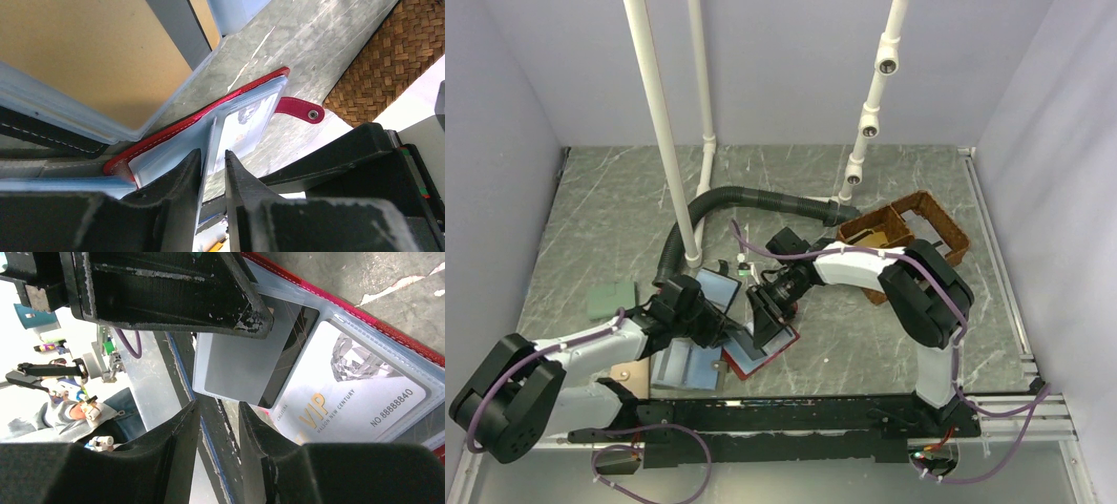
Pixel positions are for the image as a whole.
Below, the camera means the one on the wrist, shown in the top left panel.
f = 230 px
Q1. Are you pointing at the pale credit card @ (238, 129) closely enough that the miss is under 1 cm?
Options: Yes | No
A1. No

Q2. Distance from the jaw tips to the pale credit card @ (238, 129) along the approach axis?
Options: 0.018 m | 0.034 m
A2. 0.034 m

